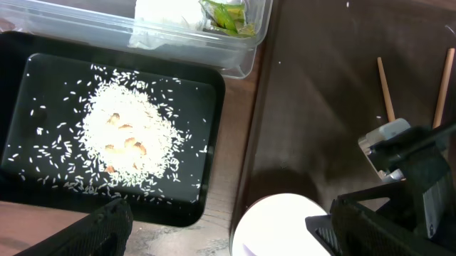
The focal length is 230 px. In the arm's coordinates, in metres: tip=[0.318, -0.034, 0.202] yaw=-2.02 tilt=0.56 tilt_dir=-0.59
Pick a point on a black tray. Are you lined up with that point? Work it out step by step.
Black tray: at (45, 63)
Going straight down, the gripper lands at: (214, 169)
Gap right in the image ≈ -0.223 m
Gap up in the image ≈ 0.137 m
Image right, in the arm's axes = (cos(yaw), sin(yaw)) = (cos(-2.02), sin(-2.02)) = (-0.434, -0.901)
Image up, in the arm's axes = (-sin(yaw), cos(yaw)) = (0.901, -0.434)
Move = gap right × image right + gap up × image up = -0.223 × (-0.434, -0.901) + 0.137 × (0.901, -0.434) = (0.220, 0.141) m
Target = tip + move = (0.318, -0.034) + (0.220, 0.141) = (0.538, 0.107) m
Length of the move = √(0.220² + 0.141²) = 0.261 m
Lined up (within 0.02 m)? 0.261 ≥ 0.02, so no
